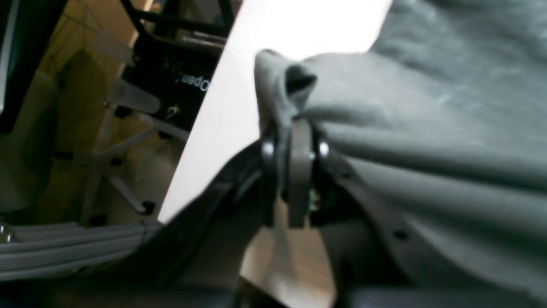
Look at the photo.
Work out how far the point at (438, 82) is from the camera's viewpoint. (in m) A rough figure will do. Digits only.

0.17

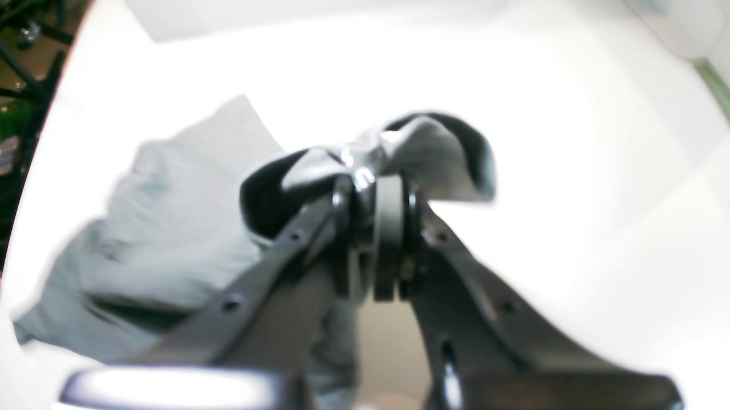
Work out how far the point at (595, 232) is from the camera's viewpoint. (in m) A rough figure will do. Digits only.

0.36

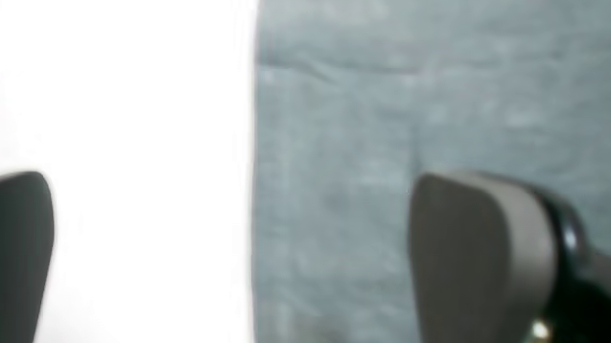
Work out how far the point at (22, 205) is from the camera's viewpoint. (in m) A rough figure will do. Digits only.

0.09

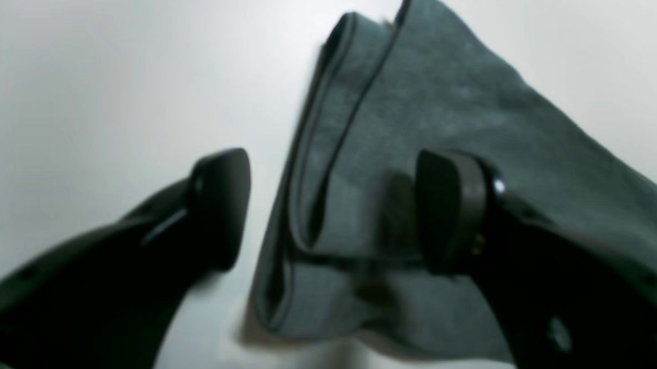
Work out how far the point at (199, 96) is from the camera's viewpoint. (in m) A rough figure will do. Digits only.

0.11

